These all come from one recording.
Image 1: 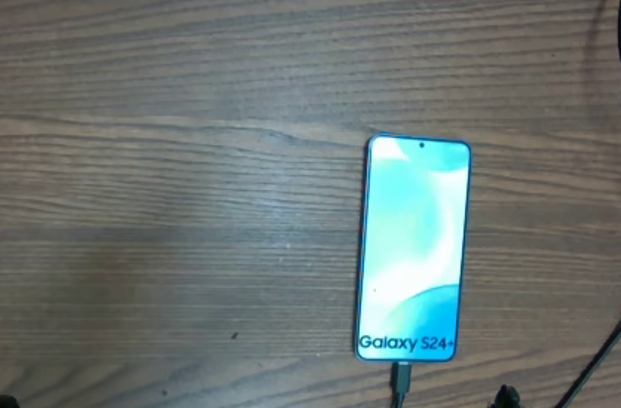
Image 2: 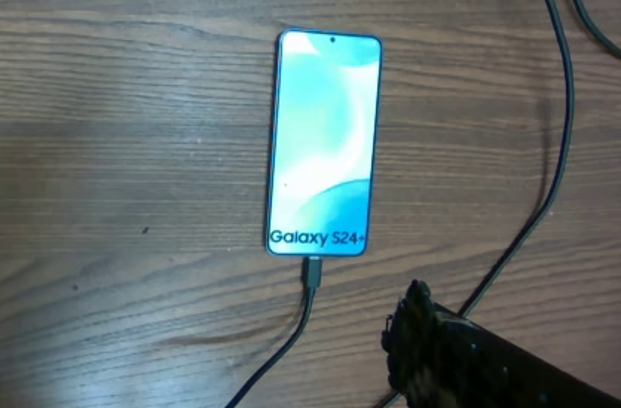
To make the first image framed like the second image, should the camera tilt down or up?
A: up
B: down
B
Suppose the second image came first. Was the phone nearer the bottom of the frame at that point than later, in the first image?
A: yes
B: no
B
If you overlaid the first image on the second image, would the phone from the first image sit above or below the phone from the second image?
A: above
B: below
B
